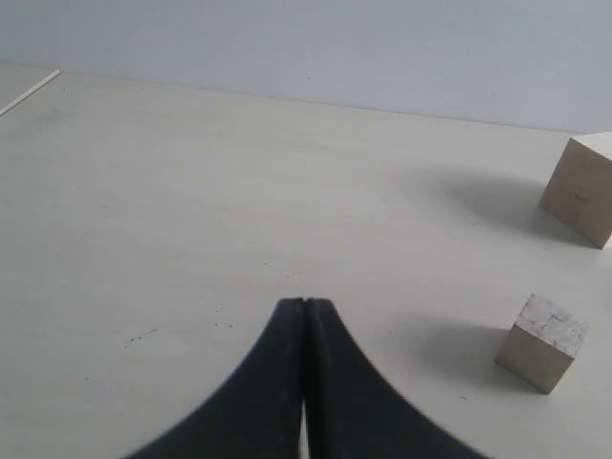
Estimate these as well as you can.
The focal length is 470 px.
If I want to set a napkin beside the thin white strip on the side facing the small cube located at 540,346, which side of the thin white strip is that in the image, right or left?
right
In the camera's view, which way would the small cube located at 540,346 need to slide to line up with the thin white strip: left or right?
left
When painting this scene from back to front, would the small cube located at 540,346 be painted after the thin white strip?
yes
